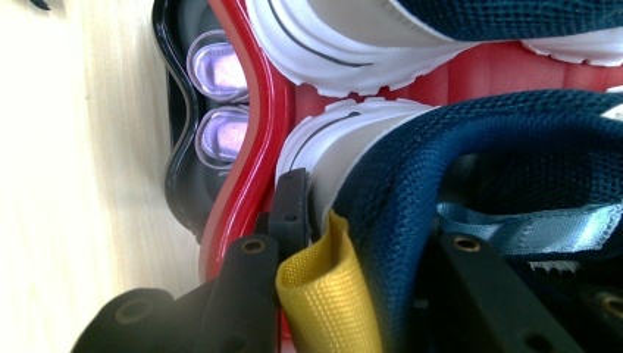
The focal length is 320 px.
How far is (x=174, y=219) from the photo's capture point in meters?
0.434

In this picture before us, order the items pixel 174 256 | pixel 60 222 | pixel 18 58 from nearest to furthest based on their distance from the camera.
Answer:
pixel 18 58, pixel 60 222, pixel 174 256

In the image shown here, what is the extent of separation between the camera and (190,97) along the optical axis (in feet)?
1.041

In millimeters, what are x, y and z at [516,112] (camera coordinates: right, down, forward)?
(48, -15, 75)

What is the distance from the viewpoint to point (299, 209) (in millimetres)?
89

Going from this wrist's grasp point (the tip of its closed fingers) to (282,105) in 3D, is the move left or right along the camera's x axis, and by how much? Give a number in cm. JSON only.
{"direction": "left", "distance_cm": 2.2}

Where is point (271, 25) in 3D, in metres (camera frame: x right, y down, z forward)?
(-0.013, -0.047, 0.100)

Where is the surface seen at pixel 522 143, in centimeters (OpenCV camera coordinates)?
(5.2, -0.8, 7.8)

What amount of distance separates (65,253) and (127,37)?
27.0 centimetres

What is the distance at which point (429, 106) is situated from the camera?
0.140 metres

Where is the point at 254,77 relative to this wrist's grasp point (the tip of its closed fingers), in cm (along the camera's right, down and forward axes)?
(-3.4, -5.1, 3.2)

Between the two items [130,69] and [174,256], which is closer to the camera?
[130,69]

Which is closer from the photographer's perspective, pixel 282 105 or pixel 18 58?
pixel 282 105

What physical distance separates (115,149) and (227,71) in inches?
7.55

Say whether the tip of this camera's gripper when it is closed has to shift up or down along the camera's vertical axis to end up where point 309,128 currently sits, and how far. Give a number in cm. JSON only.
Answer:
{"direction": "up", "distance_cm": 2.7}

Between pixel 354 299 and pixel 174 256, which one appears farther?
pixel 174 256

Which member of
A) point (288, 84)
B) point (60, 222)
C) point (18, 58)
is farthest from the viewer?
point (60, 222)

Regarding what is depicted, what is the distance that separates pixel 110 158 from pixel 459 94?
1.299 feet

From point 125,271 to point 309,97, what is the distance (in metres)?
0.402

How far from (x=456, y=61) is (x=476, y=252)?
10.4 centimetres

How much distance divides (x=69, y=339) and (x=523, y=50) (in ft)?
1.777

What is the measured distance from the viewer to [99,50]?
366 millimetres

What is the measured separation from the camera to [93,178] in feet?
1.257

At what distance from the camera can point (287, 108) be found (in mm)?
145

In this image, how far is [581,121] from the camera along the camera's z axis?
2.83 inches

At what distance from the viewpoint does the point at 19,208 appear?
35.6cm

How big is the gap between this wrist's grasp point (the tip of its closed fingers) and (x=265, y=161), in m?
0.048
